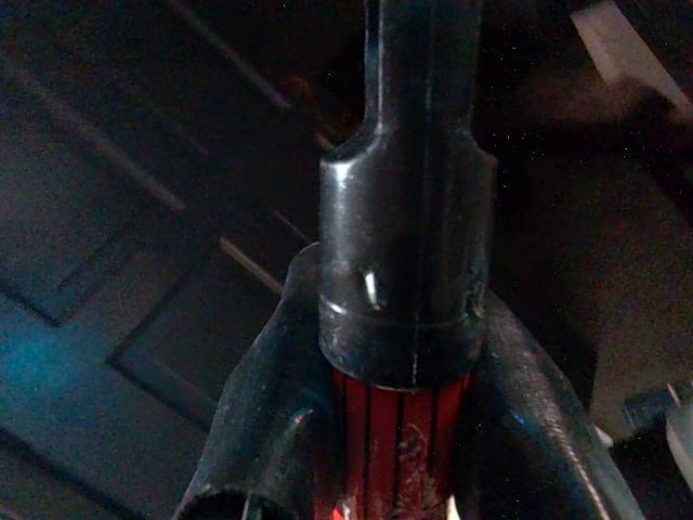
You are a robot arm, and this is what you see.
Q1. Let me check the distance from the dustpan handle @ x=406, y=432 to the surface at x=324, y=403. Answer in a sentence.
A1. From the dustpan handle @ x=406, y=432 to the surface at x=324, y=403 it is 0.013 m.

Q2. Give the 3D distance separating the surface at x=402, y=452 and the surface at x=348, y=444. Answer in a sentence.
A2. The distance separating the surface at x=402, y=452 and the surface at x=348, y=444 is roughly 0.008 m.

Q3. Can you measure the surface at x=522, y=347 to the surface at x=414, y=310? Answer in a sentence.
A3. The straight-line distance between the surface at x=522, y=347 and the surface at x=414, y=310 is 0.021 m.

